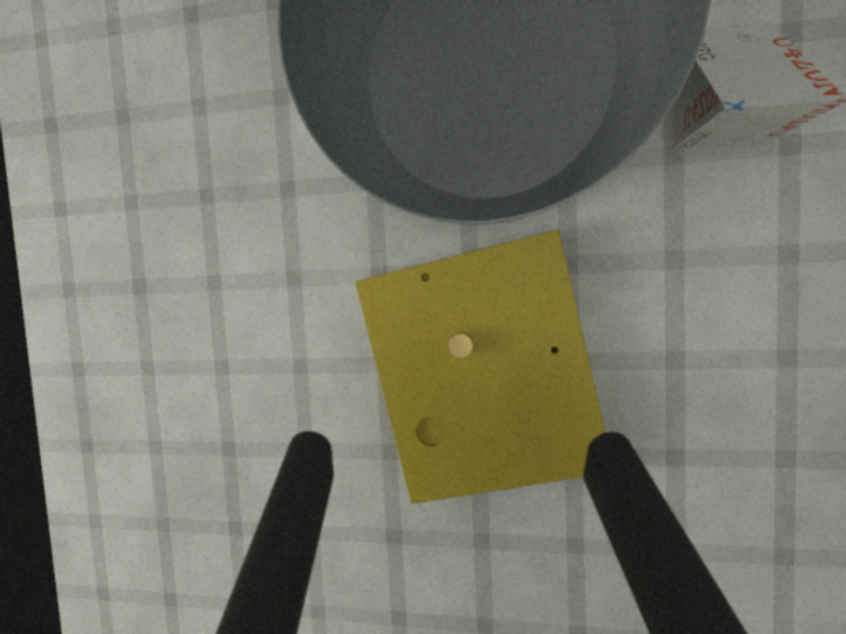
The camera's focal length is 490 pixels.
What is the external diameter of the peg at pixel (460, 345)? Approx. 1.3 cm
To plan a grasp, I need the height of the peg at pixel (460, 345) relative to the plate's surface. Approx. 0.9 cm
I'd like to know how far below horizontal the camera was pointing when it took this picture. Approx. 78 deg
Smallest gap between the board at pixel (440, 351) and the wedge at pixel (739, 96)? Approx. 7.3 cm
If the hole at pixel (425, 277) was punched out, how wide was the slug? Approx. 0.5 cm
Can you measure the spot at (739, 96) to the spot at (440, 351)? Approx. 17.7 cm
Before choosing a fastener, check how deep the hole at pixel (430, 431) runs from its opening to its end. Approx. 0.3 cm
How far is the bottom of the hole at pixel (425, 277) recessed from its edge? Approx. 0.6 cm
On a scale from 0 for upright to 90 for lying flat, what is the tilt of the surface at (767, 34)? Approx. 42 deg
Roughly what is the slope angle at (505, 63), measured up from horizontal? Approx. 0 deg
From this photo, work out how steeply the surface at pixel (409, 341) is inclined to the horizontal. Approx. 0 deg
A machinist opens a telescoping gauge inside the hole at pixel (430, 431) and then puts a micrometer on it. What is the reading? Approx. 1.7 cm
